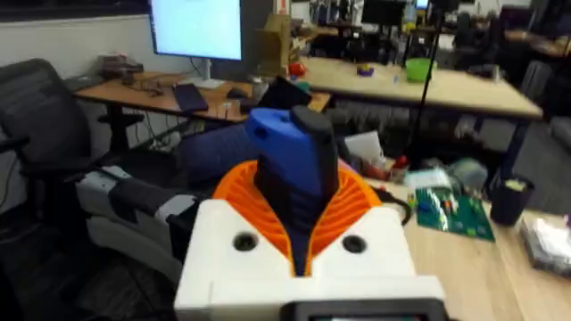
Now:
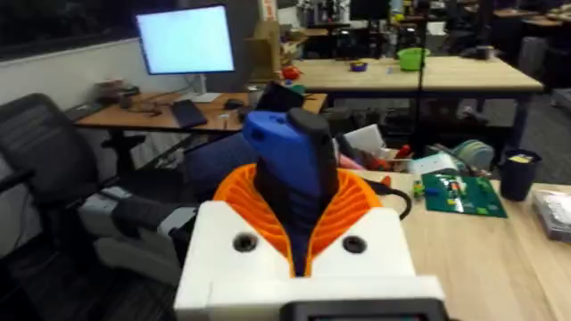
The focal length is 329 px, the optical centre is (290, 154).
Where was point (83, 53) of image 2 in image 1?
[90, 24]
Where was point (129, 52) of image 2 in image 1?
[138, 28]
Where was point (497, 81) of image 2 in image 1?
[499, 103]
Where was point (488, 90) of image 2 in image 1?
[489, 111]
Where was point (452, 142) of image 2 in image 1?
[448, 159]
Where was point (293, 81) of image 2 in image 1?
[299, 77]
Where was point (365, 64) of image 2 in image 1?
[372, 69]
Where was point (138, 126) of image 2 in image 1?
[139, 104]
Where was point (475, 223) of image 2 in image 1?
[462, 243]
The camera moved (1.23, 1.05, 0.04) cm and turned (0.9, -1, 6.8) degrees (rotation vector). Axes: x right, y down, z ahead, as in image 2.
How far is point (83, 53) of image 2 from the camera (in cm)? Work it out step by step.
In image 1: (90, 24)
Lens distortion: small
Corrected for the turn = (90, 24) rotated by (-0.9, 1, -6.8) degrees = (85, 55)
Parallax in x = 85 - 83 = 2 px, too small to triangulate
Depth ≈ 209.2 cm
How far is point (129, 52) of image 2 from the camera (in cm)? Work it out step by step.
In image 1: (138, 28)
Lens distortion: small
Corrected for the turn = (138, 28) rotated by (-0.9, 1, -6.8) degrees = (132, 53)
Parallax in x = 132 - 129 = 3 px, too small to triangulate
Depth ≈ 243.9 cm
